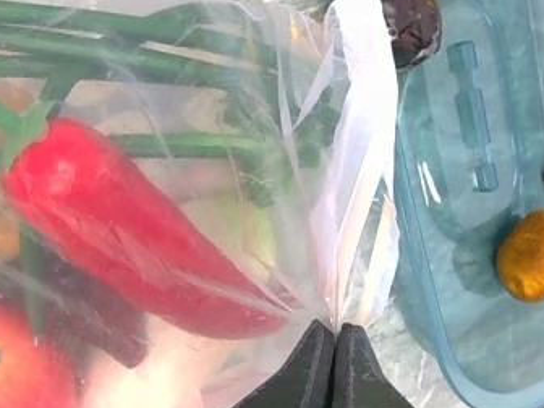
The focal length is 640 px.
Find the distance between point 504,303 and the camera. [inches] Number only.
18.2
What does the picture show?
A dark gripper is at a clear plastic bag of vegetables, including a long red pepper, beside a see-through blue container with a yellowish-orange round item in it.
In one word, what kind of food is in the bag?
Vegetables
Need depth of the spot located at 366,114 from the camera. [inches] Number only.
6.1
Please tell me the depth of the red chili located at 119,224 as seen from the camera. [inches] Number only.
12.1
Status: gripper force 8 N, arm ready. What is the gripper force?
The gripper force is 8 N.
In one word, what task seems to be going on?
Sorting
